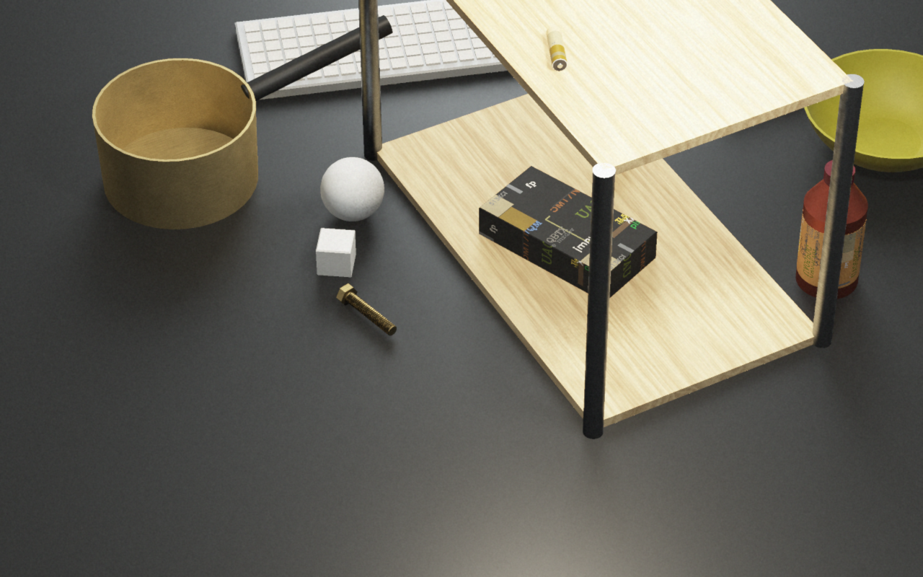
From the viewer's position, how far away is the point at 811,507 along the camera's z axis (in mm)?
2519

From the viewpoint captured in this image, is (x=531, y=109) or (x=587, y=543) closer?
(x=587, y=543)

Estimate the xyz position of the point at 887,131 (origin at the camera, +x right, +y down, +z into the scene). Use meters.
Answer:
(0.461, -0.170, 2.915)

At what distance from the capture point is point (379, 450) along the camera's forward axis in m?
2.575

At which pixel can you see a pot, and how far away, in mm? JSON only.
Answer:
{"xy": [189, 127], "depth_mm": 2924}

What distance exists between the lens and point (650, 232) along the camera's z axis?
2.730 meters

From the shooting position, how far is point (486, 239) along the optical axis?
277.9cm

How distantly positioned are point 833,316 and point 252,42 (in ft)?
2.511

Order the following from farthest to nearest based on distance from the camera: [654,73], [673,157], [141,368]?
[673,157]
[141,368]
[654,73]

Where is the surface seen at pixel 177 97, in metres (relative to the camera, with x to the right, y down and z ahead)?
(-0.305, -0.206, 2.896)

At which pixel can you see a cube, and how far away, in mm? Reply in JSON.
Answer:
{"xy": [335, 252], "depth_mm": 2731}

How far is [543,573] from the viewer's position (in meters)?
2.461

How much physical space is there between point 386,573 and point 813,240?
0.566 m

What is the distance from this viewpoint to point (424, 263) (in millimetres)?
2769

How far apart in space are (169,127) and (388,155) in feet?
0.804

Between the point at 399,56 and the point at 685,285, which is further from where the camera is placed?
the point at 399,56

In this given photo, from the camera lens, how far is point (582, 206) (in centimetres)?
275.9

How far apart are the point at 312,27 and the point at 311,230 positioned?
330 millimetres

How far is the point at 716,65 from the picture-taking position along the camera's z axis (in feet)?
8.119
